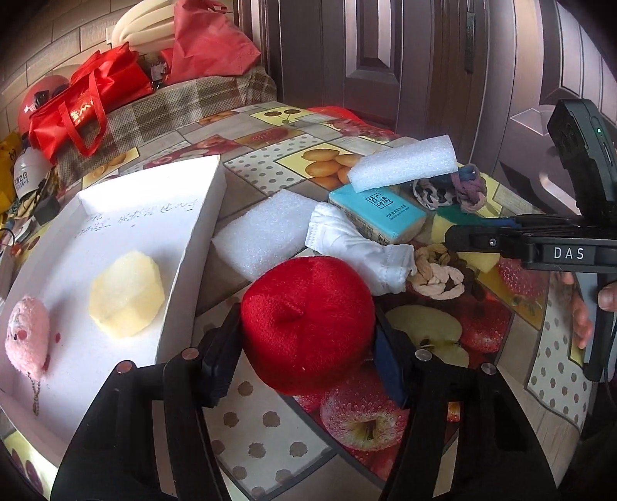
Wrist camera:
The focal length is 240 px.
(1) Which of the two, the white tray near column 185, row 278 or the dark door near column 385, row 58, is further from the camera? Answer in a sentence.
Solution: Seen from the camera, of the white tray near column 185, row 278 and the dark door near column 385, row 58 the further one is the dark door.
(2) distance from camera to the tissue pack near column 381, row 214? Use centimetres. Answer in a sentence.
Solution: The distance between the lens and the tissue pack near column 381, row 214 is 17.6 cm.
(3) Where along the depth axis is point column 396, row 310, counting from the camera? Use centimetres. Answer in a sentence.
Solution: Looking through the camera, point column 396, row 310 is about 14.8 cm away.
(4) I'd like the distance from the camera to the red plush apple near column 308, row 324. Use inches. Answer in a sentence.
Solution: The z-distance from the camera to the red plush apple near column 308, row 324 is 3.6 in.
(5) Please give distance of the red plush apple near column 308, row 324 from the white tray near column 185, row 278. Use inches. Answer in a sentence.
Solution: In the real scene, the red plush apple near column 308, row 324 and the white tray near column 185, row 278 are separated by 3.4 in, point to point.
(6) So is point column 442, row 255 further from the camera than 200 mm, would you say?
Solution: No.
